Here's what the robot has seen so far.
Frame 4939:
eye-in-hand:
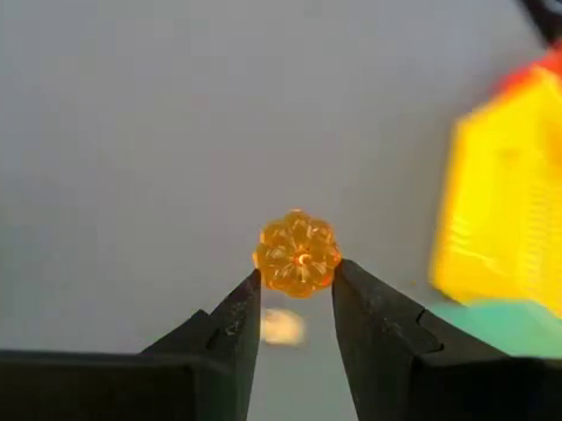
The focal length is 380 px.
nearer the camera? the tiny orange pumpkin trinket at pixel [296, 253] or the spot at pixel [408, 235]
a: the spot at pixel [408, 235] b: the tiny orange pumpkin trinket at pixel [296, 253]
b
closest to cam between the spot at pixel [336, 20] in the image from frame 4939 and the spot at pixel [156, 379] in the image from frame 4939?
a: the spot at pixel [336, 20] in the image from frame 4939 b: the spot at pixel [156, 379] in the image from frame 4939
b
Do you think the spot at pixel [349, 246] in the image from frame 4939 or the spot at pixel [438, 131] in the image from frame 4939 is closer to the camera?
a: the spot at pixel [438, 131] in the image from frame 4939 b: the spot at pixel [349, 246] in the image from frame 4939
b
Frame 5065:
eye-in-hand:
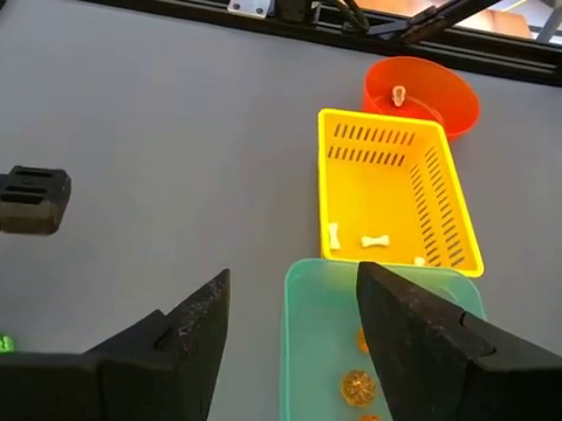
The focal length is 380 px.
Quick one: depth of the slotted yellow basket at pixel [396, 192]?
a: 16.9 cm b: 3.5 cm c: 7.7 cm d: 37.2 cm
d
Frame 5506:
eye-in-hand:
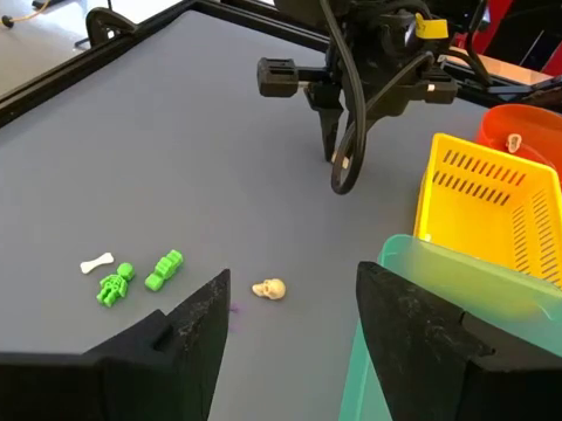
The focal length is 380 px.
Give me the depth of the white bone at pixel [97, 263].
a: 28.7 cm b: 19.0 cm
a
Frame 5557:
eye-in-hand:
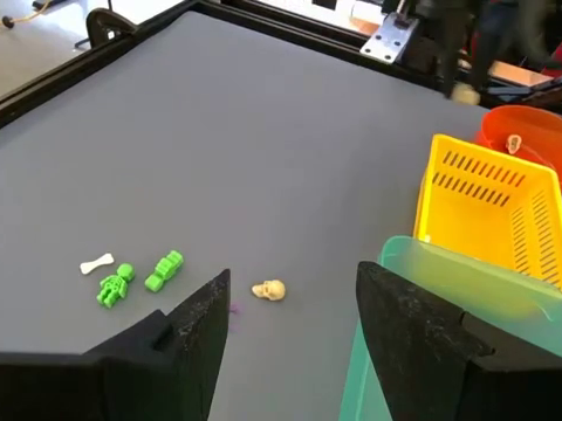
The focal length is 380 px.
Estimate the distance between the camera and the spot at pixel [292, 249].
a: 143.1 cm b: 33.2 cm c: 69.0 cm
b
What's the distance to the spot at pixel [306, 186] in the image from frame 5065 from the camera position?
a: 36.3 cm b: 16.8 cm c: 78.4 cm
a
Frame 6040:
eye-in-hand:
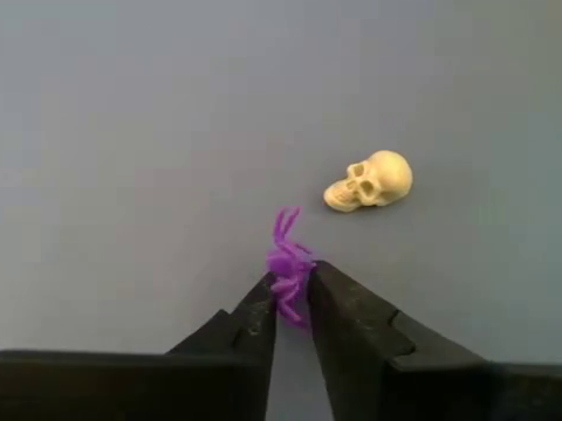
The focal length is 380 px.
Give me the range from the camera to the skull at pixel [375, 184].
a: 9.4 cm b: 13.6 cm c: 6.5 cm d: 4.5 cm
a
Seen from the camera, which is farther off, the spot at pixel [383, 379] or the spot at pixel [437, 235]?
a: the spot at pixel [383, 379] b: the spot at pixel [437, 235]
b
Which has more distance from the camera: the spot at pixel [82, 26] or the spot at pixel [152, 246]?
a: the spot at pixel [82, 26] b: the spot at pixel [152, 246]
a
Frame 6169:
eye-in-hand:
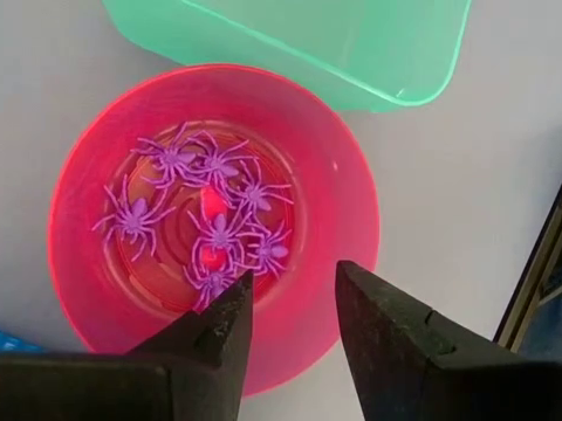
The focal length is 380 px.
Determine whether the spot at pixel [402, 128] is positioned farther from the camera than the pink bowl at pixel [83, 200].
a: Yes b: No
a
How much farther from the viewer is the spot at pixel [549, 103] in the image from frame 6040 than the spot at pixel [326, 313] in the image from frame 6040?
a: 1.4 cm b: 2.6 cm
b
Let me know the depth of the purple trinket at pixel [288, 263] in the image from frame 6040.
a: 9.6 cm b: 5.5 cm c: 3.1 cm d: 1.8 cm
a
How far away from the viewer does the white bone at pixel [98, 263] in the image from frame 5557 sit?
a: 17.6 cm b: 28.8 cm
b
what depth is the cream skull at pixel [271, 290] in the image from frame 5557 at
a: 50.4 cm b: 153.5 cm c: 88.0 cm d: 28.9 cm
d
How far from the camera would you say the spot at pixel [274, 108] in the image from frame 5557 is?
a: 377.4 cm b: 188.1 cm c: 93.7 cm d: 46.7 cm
d
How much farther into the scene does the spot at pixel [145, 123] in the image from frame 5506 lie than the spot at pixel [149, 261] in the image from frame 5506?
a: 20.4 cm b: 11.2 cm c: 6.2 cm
b
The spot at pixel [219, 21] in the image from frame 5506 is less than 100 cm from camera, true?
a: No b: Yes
b
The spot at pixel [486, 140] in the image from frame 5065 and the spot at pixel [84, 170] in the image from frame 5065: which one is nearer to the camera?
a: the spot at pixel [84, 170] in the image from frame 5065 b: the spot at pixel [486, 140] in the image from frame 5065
a
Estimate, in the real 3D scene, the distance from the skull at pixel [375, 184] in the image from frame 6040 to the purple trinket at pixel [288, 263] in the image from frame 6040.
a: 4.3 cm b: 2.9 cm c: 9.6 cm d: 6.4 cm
b
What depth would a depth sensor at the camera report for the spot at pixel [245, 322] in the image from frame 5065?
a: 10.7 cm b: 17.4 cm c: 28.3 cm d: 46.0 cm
c
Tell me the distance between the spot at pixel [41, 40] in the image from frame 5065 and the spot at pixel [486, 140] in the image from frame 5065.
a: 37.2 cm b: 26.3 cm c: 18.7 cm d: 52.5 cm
d
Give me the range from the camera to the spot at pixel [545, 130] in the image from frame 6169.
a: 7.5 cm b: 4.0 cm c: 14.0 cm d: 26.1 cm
d
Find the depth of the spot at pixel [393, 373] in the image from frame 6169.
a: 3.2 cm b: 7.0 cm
b
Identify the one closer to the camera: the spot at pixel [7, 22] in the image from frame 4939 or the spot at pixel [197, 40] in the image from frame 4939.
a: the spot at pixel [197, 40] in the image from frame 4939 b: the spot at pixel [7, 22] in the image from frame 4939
b
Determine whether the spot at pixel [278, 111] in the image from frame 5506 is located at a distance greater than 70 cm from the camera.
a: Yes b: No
b
